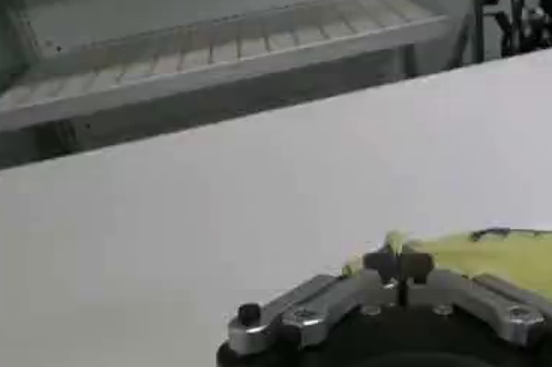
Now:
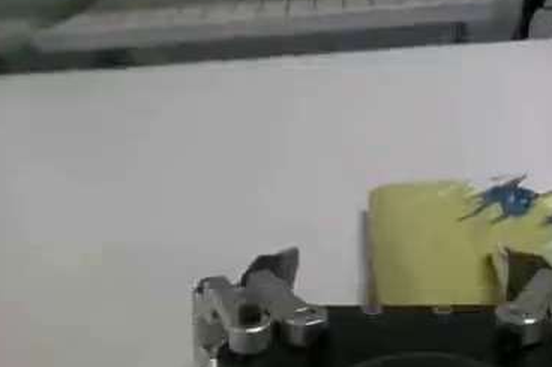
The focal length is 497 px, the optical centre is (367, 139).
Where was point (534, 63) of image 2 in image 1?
[522, 83]
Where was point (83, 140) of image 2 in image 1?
[86, 243]
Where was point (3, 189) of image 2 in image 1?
[15, 321]
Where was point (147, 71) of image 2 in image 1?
[127, 149]
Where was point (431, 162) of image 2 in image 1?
[471, 207]
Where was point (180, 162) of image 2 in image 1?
[209, 252]
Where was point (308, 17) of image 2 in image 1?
[263, 58]
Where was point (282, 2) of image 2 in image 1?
[231, 45]
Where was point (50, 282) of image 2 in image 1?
out of view
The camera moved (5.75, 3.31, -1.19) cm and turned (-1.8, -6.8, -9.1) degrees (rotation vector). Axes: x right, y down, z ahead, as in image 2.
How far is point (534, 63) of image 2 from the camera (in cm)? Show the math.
Match in image 1: (522, 83)
Lens distortion: small
Corrected for the turn = (522, 83) rotated by (1.8, 6.8, 9.1) degrees = (599, 96)
Parallax in x = 599 - 534 = 65 px
Pixels from centre = 599 - 367 = 232 px
Depth = (focal length · move right - pixels from centre · move ahead) / parallax = (497 · 5.75 - 232 · (-1.19)) / 65 = (2857.75 - (-276.08)) / 65 = 3133.83 / 65 = 48.2 cm
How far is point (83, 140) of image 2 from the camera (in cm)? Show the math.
Match in image 1: (86, 243)
Lens distortion: small
Corrected for the turn = (86, 243) rotated by (1.8, 6.8, 9.1) degrees = (150, 183)
Parallax in x = 150 - 83 = 67 px
Pixels from centre = 150 - 367 = -217 px
Depth = (focal length · move right - pixels from centre · move ahead) / parallax = (497 · 5.75 - (-217) · (-1.19)) / 67 = (2857.75 - 258.23) / 67 = 2599.52 / 67 = 38.8 cm
